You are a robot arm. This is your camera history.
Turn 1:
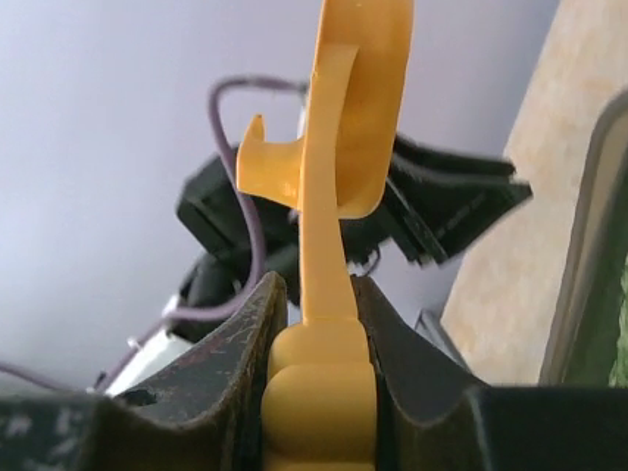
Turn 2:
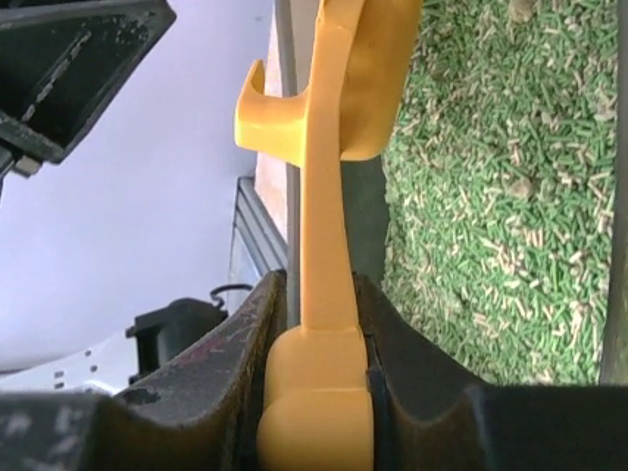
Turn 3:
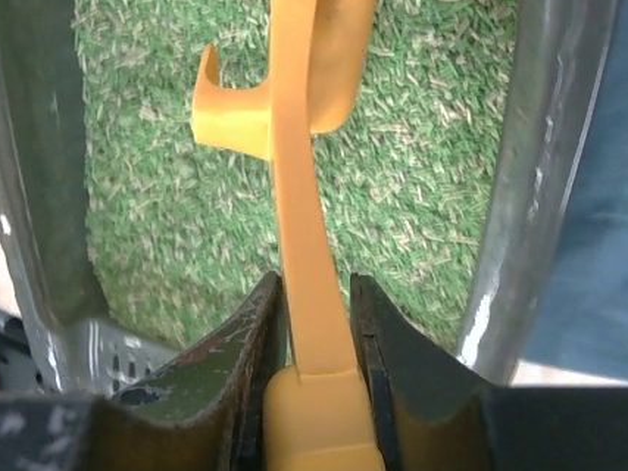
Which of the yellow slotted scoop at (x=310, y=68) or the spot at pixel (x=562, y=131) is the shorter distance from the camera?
the yellow slotted scoop at (x=310, y=68)

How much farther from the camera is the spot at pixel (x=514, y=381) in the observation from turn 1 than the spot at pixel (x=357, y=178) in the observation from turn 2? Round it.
30 centimeters

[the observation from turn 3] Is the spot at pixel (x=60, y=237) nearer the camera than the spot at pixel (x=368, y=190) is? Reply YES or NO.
NO

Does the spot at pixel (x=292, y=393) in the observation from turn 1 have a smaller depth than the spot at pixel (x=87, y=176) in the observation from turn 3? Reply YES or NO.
YES

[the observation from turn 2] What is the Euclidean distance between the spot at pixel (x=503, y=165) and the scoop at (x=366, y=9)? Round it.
roughly 8 centimeters

